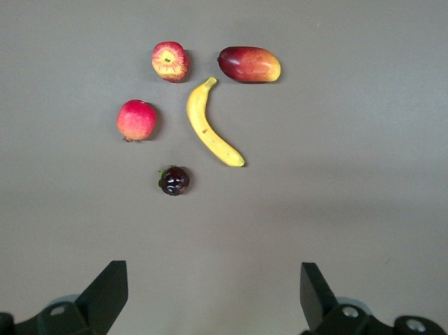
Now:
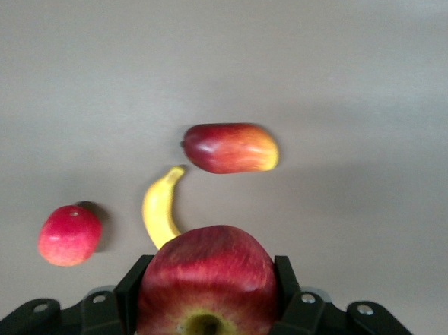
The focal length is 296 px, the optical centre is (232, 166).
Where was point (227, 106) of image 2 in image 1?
[248, 40]
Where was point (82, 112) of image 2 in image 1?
[150, 38]
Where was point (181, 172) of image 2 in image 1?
[215, 80]
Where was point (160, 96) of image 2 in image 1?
[204, 31]
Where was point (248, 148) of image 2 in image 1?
[261, 61]
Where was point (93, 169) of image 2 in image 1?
[153, 79]
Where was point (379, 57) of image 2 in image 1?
[350, 11]
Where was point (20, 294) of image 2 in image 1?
[91, 171]
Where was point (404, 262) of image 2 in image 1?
[365, 159]
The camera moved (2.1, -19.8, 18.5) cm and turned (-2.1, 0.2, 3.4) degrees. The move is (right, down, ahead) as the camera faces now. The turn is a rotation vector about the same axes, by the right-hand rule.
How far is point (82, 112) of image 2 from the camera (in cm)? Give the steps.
Match in image 1: (150, 38)
Lens distortion: small
With the camera's turn undone = (150, 38) rotated by (2.1, -0.2, -3.4) degrees = (140, 30)
Disparity in y = 30 - 112 = -82 px
Pixels from centre = 30 - 166 = -136 px
Depth = (focal length · move down - pixels from centre · move ahead) / disparity = (296 · (-19.8) - (-136) · 18.5) / (-82) = (-5860.8 - (-2516)) / (-82) = -3344.8 / (-82) = 40.8 cm
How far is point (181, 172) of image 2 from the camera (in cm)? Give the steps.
Match in image 1: (215, 80)
Lens distortion: small
With the camera's turn undone = (215, 80) rotated by (2.1, -0.2, -3.4) degrees = (208, 69)
Disparity in y = 69 - 172 = -103 px
Pixels from centre = 69 - 166 = -97 px
Depth = (focal length · move down - pixels from centre · move ahead) / disparity = (296 · (-19.8) - (-97) · 18.5) / (-103) = (-5860.8 - (-1794.5)) / (-103) = -4066.3 / (-103) = 39.5 cm
